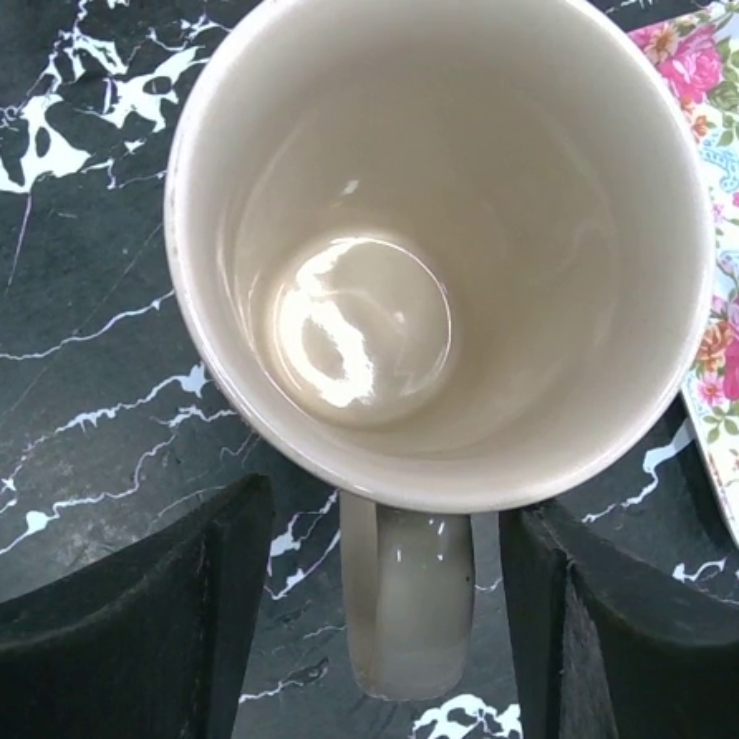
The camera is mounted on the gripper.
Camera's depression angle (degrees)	82°
